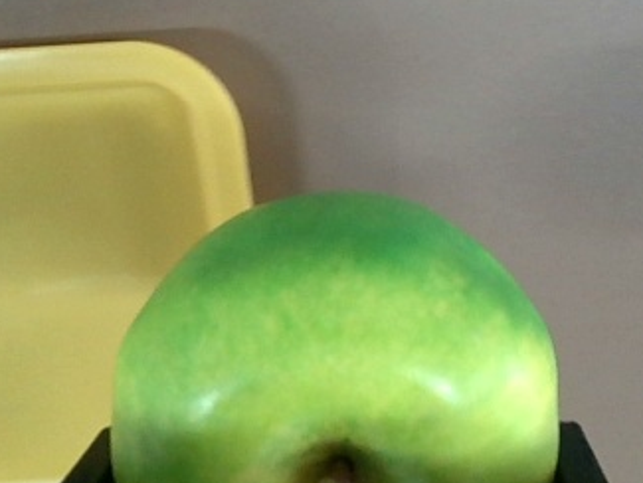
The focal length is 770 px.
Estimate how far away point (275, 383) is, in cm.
11.6
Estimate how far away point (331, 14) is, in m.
0.295
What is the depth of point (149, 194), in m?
0.316
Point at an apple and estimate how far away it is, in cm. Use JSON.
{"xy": [337, 416], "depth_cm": 11.7}
